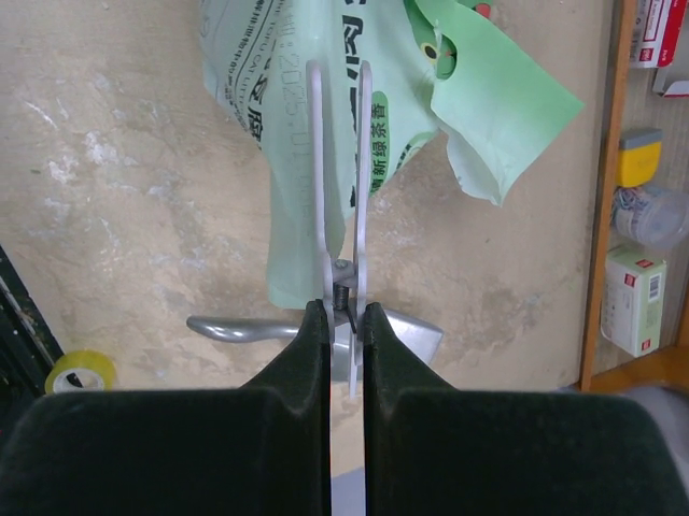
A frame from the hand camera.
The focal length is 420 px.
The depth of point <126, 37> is 27.4 cm.
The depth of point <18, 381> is 33.1 cm.
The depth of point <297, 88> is 14.2 cm.
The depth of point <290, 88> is 14.4 cm.
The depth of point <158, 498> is 3.0 cm.
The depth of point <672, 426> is 51.1 cm.
